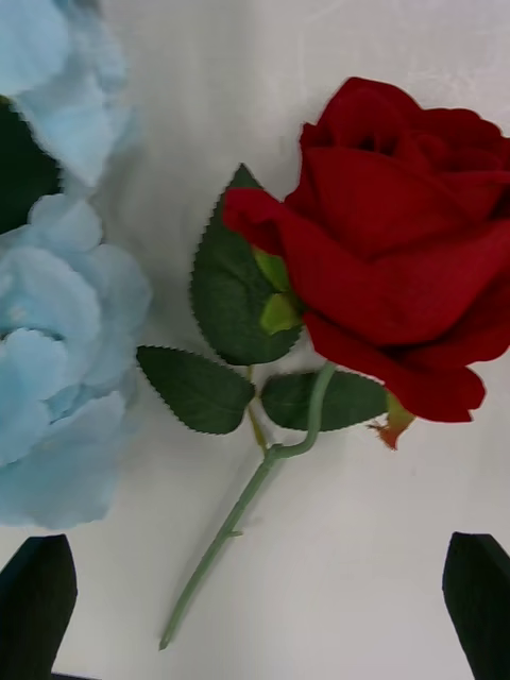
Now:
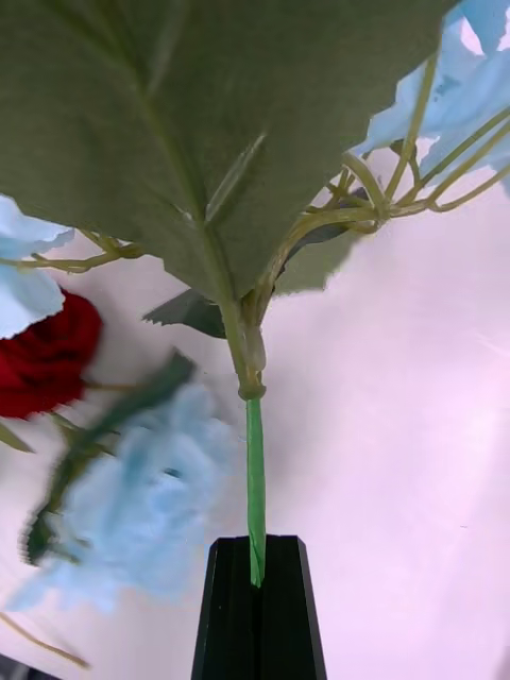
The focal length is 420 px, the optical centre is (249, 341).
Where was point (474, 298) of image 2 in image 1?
out of view
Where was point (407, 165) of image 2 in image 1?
out of view
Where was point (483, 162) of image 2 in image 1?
out of view
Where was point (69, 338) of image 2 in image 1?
out of view
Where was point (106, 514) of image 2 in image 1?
out of view
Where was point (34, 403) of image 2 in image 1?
out of view
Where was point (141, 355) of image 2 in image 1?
out of view
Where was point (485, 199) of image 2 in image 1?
out of view
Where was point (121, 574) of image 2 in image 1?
out of view
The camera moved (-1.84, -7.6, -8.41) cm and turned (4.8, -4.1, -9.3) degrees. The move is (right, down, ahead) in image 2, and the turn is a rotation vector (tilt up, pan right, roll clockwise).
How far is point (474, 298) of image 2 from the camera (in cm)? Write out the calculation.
In image 1: out of view, so can't triangulate
Depth by eye ≈ 19.5 cm
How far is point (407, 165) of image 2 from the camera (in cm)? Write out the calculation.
In image 1: out of view, so can't triangulate
Depth by eye ≈ 17.7 cm
